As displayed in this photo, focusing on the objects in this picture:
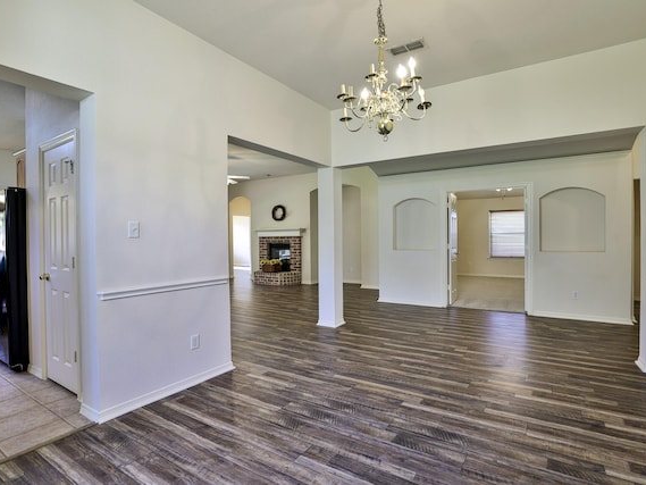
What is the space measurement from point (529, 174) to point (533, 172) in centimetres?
6

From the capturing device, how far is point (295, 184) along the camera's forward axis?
397 inches

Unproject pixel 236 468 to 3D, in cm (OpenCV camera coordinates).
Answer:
(-47, 125, 197)

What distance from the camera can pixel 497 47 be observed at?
10.8 ft

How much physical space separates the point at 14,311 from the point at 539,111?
5.56 metres

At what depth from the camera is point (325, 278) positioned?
5.03 metres

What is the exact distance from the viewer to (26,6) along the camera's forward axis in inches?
83.4

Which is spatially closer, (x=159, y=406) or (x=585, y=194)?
(x=159, y=406)

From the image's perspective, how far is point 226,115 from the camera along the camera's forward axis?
339 centimetres

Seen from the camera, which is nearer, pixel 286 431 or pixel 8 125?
pixel 286 431

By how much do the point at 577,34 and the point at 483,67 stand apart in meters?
0.83

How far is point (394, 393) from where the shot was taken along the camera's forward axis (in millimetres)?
2850

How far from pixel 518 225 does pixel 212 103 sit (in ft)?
33.0

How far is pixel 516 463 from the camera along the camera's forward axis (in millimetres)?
1929

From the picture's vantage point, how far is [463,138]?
4.02 m

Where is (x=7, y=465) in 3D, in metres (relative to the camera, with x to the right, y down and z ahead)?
(-1.79, 1.27, 2.06)

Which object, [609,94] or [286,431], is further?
[609,94]

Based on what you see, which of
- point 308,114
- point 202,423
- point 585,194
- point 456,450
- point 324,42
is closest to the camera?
point 456,450

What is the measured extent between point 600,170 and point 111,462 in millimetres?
6557

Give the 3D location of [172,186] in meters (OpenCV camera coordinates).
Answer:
(-1.23, -0.45, 2.92)

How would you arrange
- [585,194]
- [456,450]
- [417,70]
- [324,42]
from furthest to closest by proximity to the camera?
1. [585,194]
2. [417,70]
3. [324,42]
4. [456,450]

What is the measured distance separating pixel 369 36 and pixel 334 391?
10.0 ft

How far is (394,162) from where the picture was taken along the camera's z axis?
5483 mm
